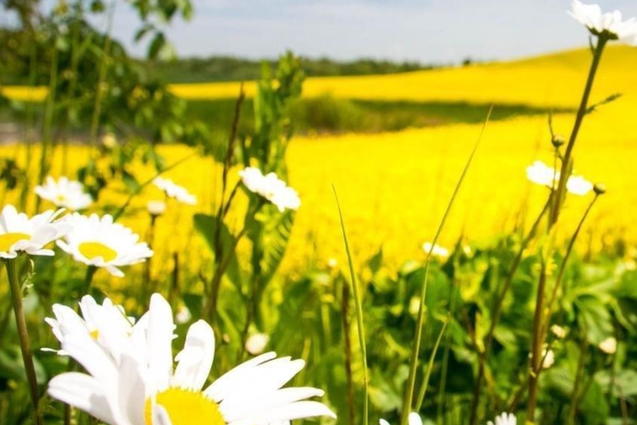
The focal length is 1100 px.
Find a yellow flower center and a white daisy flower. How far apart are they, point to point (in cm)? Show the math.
Yellow flower center: at (189, 414), depth ≈ 26.1 cm
White daisy flower: at (182, 390), depth ≈ 27.6 cm
Gap across the image ≈ 0.4 cm
Depth gap = 27.6 − 26.1 = 1.5 cm
Total distance = √(gap across the image² + depth gap²) = √(0.4² + 1.5²) = 1.6 cm
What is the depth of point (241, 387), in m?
0.28
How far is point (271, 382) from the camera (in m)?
0.28
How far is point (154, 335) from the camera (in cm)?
28.4
